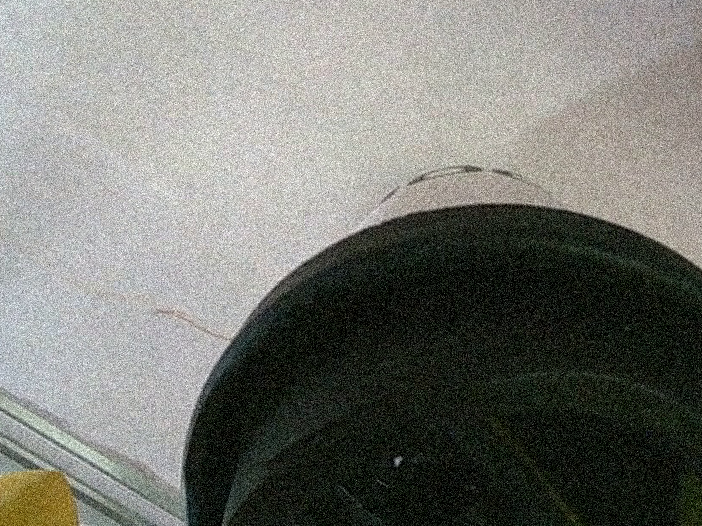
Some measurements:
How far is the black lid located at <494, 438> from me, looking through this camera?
2.9 inches
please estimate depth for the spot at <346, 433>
2.9 inches
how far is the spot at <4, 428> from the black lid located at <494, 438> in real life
9.4 inches
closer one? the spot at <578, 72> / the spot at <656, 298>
The spot at <656, 298>
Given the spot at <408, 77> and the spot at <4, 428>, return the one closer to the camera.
The spot at <408, 77>
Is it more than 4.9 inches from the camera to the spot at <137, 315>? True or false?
True
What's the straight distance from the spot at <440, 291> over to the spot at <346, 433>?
0.9 inches
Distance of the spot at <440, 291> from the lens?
3.3 inches
